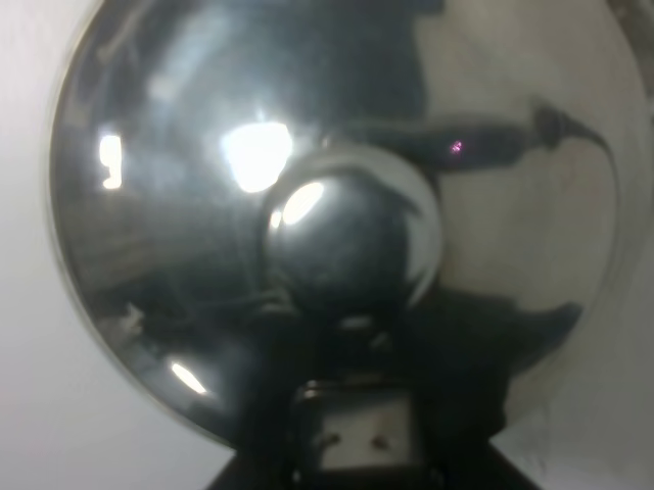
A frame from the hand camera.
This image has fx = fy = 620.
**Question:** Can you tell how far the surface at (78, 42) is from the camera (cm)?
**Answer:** approximately 16.6 cm

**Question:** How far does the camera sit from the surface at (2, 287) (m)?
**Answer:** approximately 0.184 m

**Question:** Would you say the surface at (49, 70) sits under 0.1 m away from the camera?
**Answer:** no

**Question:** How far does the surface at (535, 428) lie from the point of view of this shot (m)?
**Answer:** approximately 0.192 m

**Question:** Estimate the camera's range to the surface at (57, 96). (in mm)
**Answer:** approximately 169 mm

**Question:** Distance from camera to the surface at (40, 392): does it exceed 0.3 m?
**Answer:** no

